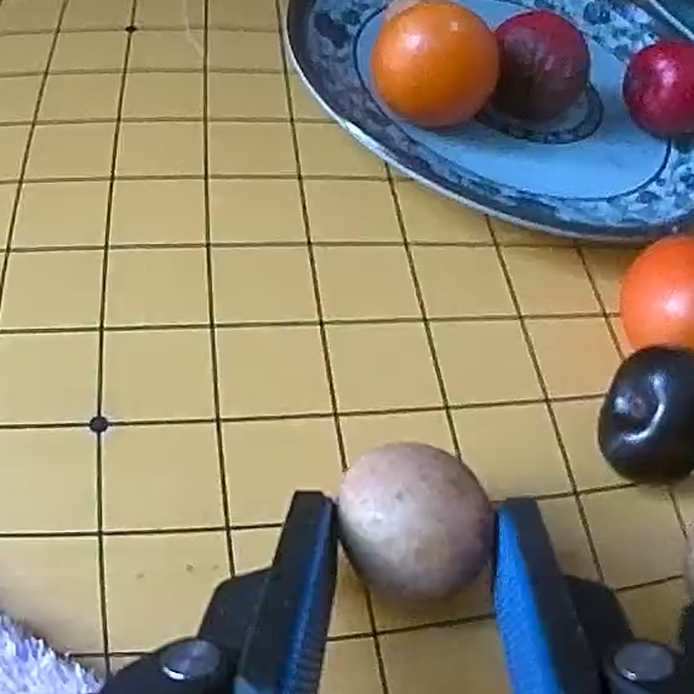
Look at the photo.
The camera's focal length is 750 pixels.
Which one's nearer, the small brown round fruit at <413, 513> or the yellow grid-lined board? Closer: the small brown round fruit
How far would I have to move to get from the small brown round fruit at <413, 513> to the red fruit at <672, 86> in a straight line? About 6.1 inches.
Camera-to-red fruit at <672, 86> range? Its depth is about 8.0 inches.
Could you tell me whether the small brown round fruit at <413, 513> would fit into a gap 2 inches wide? Return a boolean. True
